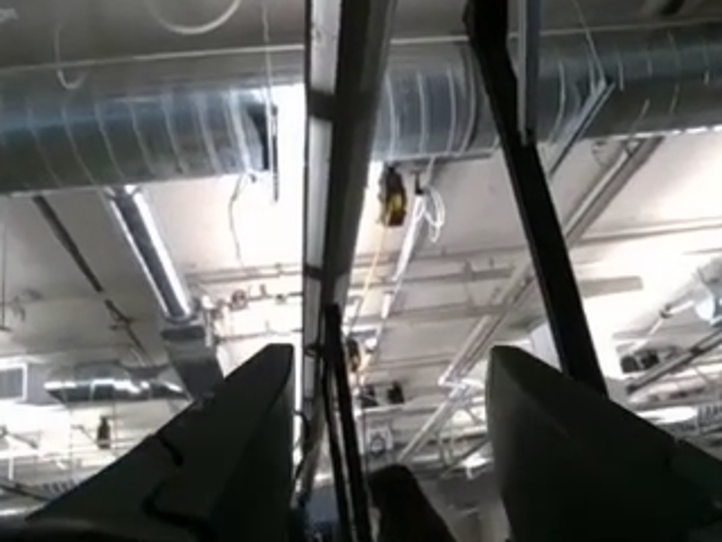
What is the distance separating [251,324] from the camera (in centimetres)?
475.2

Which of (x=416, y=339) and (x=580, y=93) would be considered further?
(x=416, y=339)

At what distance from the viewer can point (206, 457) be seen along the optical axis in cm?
7.1

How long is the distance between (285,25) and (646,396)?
4.401 metres

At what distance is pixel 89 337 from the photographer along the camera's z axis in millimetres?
4901

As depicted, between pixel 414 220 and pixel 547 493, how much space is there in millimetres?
3894

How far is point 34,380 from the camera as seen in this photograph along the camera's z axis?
5.041 meters

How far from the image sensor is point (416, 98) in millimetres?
2651

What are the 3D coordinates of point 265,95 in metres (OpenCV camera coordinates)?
(-0.330, -0.600, 2.486)

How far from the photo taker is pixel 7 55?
2685 mm

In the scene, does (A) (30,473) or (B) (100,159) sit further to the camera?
(A) (30,473)

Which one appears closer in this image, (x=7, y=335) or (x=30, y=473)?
(x=7, y=335)

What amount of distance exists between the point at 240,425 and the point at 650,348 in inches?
242.94

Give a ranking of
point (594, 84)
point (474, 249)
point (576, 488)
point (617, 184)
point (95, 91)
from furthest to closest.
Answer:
1. point (474, 249)
2. point (617, 184)
3. point (594, 84)
4. point (95, 91)
5. point (576, 488)

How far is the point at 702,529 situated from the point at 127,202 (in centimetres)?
346.4

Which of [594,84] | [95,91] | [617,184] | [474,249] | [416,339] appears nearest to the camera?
[95,91]

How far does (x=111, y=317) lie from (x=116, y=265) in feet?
2.093

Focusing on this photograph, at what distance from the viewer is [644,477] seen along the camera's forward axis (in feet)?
0.222

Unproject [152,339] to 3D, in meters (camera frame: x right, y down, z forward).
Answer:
(-1.451, 0.476, 5.037)

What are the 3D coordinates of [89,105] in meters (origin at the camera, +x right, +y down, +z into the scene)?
(-0.932, -0.568, 2.455)

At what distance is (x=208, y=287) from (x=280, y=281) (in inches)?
16.99

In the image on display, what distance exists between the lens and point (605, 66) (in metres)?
2.729

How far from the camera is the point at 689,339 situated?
5682 mm
